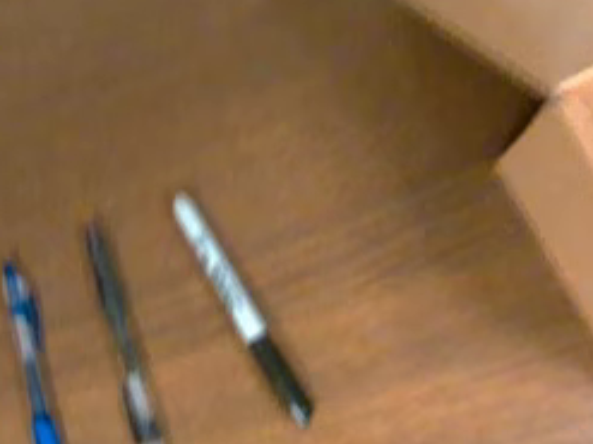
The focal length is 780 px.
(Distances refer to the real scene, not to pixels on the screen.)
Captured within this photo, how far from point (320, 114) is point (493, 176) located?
0.094 m

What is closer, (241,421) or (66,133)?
(241,421)

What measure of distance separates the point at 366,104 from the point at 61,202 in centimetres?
17.7

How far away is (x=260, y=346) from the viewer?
40.7 centimetres

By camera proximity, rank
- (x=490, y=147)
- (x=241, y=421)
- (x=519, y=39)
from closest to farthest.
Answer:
(x=519, y=39), (x=241, y=421), (x=490, y=147)

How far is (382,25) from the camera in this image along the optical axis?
450 millimetres

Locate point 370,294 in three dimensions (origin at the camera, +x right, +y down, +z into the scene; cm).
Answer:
(3.6, 3.8, 42.2)

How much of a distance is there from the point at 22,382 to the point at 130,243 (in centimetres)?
9.9

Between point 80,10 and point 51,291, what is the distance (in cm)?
16.9

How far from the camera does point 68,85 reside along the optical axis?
17.53 inches

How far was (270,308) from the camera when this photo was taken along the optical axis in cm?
42.0

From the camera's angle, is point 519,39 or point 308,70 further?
point 308,70

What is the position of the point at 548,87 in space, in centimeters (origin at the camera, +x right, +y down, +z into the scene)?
(9.6, -5.3, 33.8)

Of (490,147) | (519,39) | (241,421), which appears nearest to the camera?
(519,39)

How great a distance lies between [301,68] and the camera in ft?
1.462

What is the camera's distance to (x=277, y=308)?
16.54 inches

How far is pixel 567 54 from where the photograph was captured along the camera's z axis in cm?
34.8

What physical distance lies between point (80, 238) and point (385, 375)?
0.179 meters

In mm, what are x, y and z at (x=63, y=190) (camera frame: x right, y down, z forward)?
(-133, -18, 433)

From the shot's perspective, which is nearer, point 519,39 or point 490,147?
point 519,39

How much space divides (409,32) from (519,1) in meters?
0.073

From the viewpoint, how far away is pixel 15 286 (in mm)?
415

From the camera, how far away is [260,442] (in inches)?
16.01
